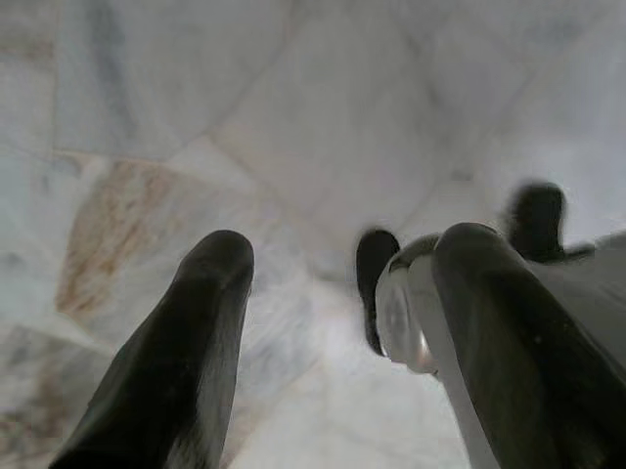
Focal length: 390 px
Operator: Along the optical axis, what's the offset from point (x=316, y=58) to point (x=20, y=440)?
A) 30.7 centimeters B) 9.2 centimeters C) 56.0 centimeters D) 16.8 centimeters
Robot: B
